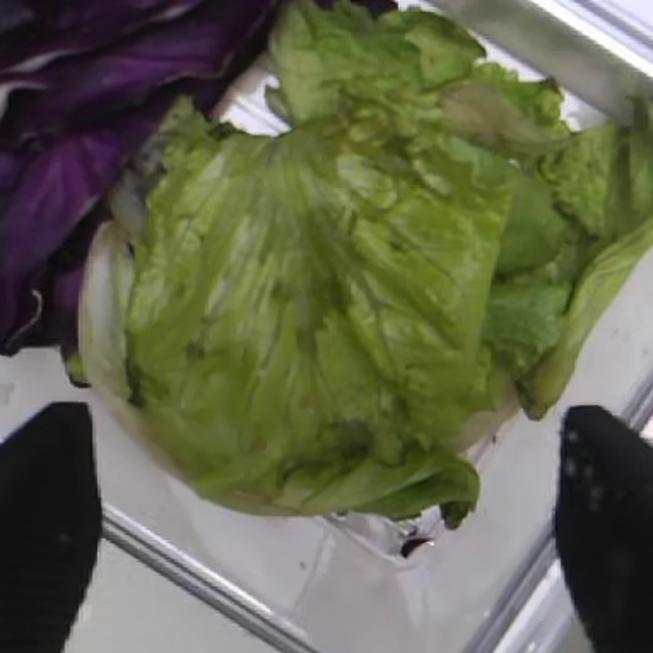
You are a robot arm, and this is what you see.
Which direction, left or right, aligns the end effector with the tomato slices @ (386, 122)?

Not in view.

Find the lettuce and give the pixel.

(342, 300)

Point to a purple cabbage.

(36, 58)

